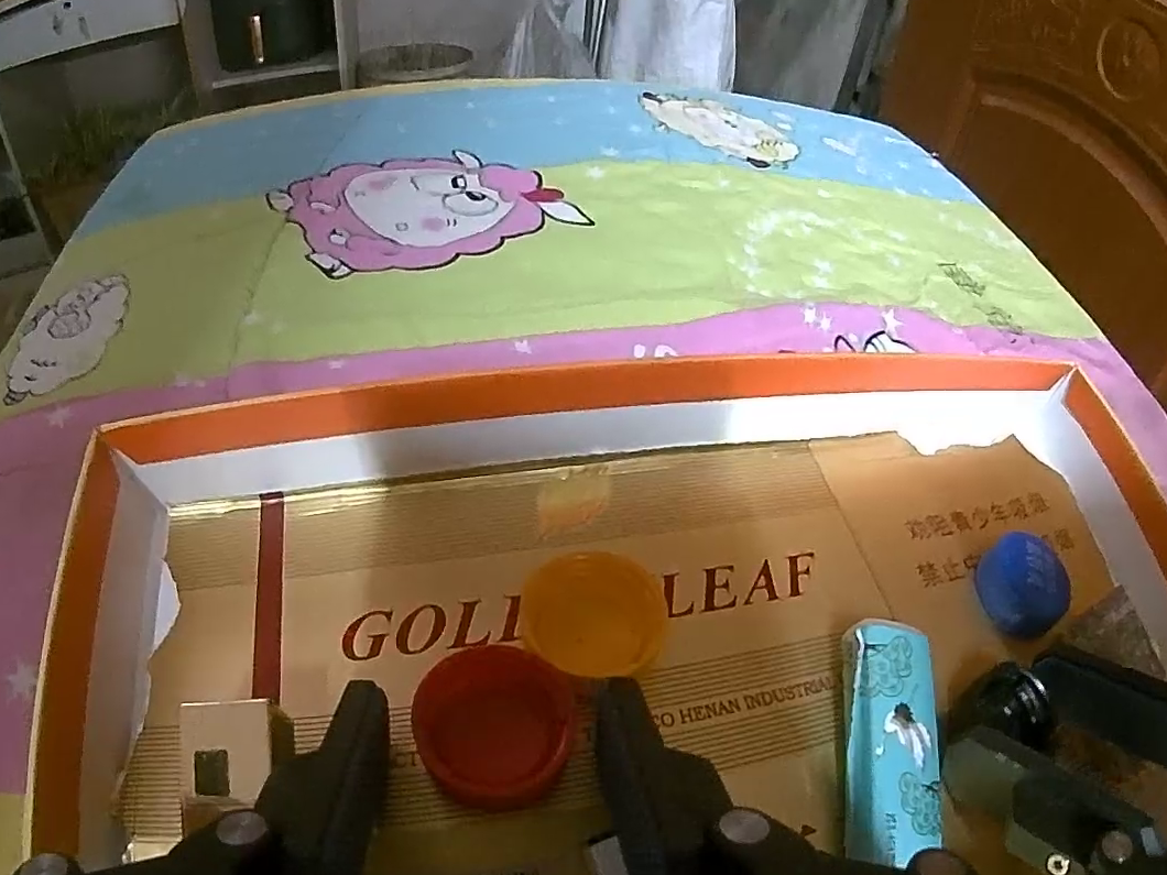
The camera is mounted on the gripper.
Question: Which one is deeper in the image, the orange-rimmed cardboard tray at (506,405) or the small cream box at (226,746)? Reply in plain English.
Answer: The farther one is the orange-rimmed cardboard tray.

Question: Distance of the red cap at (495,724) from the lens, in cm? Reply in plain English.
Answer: Estimated at 12.2 centimetres.

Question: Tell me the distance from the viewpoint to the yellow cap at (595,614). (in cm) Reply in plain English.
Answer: Approximately 13.5 centimetres.

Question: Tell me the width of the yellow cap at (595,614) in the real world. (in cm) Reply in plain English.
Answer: Roughly 3.0 centimetres.

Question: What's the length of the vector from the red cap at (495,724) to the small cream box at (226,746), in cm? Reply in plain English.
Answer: 4.9 centimetres or so.

